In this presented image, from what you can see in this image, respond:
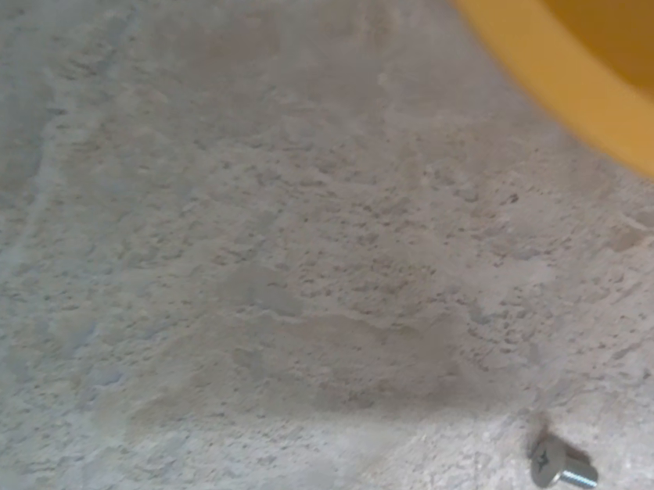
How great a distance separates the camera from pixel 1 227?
0.459ft

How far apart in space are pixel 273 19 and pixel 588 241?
7.8 cm

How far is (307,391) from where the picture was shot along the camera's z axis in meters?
0.127

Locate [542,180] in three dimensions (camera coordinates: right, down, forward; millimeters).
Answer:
(46, -13, 106)

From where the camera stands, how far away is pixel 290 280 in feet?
0.408

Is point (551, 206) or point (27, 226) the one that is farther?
point (27, 226)

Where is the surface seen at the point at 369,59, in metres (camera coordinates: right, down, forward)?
(0.010, -0.035, 0.112)

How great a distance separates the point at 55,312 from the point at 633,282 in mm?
132

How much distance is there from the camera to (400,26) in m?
0.110

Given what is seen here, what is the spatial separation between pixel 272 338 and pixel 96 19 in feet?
0.231

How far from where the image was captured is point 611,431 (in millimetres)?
109

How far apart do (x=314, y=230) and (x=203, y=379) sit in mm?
44

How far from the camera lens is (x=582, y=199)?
0.341 feet

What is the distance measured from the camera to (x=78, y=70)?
0.423 ft

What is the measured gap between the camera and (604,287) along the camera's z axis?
0.345ft

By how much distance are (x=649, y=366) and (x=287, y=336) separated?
0.084m

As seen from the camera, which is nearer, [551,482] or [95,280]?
[551,482]

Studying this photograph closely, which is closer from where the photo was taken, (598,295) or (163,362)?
(598,295)

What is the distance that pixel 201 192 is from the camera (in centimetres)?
12.6

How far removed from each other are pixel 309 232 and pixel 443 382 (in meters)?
0.044

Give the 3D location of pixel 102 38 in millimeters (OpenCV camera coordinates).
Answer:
(-43, -38, 127)
